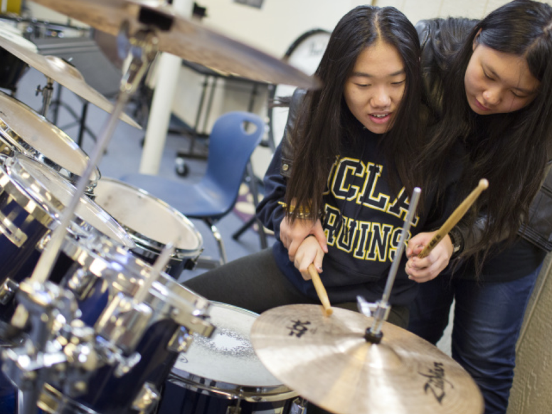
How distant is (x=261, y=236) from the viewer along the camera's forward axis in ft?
10.1

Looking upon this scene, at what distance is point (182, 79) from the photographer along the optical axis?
5.59 metres

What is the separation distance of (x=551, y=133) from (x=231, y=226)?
2.38 metres

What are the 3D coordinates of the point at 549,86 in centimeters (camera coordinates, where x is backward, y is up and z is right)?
(-127, 27, 62)

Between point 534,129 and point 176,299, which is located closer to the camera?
point 176,299

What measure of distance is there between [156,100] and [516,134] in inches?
90.9

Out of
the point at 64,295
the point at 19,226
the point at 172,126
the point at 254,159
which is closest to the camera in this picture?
the point at 64,295

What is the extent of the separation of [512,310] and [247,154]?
4.22 feet

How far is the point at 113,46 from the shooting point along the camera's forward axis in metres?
6.32

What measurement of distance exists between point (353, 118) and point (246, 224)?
1.90 metres

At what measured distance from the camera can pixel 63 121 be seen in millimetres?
4477

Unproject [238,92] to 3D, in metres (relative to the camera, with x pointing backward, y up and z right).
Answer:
(-4.84, 0.99, -0.32)

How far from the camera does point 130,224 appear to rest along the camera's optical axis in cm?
196

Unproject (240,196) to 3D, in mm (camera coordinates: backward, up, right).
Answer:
(-4070, 80, -258)

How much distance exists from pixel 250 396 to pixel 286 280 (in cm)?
49

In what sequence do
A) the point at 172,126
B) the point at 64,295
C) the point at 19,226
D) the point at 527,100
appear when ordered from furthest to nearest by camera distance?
the point at 172,126 → the point at 527,100 → the point at 19,226 → the point at 64,295

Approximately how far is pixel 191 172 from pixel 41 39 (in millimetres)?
1818

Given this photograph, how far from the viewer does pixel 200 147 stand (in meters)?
4.93

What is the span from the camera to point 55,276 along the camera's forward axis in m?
1.04

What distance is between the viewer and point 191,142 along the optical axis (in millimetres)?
4531

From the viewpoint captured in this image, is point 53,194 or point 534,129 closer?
point 53,194

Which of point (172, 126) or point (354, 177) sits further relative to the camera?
point (172, 126)

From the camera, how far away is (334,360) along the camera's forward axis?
933 millimetres
